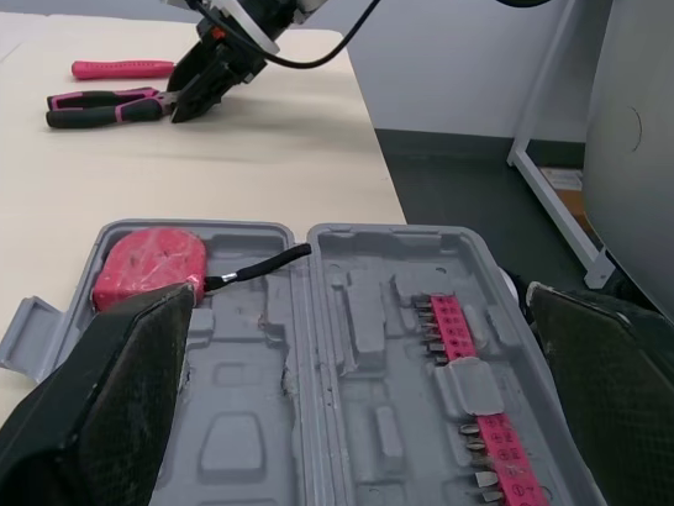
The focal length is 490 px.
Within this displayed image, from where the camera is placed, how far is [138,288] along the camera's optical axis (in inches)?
10.19

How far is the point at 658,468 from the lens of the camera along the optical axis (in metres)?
0.066

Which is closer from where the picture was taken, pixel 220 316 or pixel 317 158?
pixel 220 316

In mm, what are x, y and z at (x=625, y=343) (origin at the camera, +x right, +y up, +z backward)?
(43, -13, -72)

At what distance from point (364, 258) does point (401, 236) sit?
0.098ft

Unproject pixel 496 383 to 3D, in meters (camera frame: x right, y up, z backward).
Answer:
(0.084, -0.068, -0.256)

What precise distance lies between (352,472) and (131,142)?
0.335m

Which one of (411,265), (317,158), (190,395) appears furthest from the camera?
(317,158)

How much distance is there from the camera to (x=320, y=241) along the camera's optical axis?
31.5cm

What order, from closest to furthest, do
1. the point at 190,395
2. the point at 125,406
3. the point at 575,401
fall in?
the point at 125,406
the point at 575,401
the point at 190,395

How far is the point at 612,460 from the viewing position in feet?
0.245

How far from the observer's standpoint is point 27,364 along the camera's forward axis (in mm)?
211

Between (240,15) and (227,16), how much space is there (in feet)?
0.034

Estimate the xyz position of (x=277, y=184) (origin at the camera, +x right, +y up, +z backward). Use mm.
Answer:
(-48, 54, -384)

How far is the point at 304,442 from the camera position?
0.679 feet

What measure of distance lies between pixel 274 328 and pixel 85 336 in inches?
7.65

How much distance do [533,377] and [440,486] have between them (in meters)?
0.077

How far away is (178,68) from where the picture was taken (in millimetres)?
447

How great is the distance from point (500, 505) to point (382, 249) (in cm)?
16.8

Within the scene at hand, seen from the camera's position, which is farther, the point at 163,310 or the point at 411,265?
the point at 411,265

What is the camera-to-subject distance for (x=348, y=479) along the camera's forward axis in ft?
0.646

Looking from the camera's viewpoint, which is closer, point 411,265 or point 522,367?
point 522,367

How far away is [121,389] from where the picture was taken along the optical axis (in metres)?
0.064
